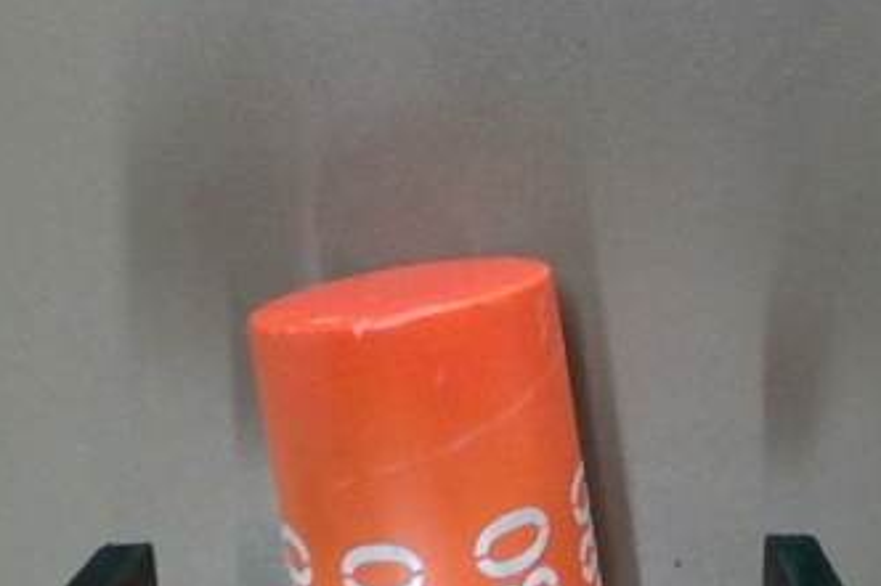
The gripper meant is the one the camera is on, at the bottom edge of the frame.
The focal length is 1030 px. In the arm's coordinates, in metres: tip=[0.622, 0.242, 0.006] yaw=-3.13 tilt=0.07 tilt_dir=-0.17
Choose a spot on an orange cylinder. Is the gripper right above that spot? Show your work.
Orange cylinder: at (431, 536)
Going straight down, the gripper lands at: (466, 564)
Offset right in the image ≈ -0.002 m
Offset up in the image ≈ 0.015 m
Image right, in the arm's axes = (cos(yaw), sin(yaw)) = (cos(-3.13), sin(-3.13)) = (-1.000, -0.012)
Image up, in the arm's axes = (-sin(yaw), cos(yaw)) = (0.012, -1.000)
Move = offset right * image right + offset up * image up = -0.002 * (-1.000, -0.012) + 0.015 * (0.012, -1.000) = (0.002, -0.015) m
Goal = tip + move = (0.622, 0.242) + (0.002, -0.015) = (0.624, 0.227) m
Distance to move = sqrt(0.002^2 + (-0.015)^2) = 0.015 m
Lined up (within 0.02 m)? 0.015 < 0.02, so yes
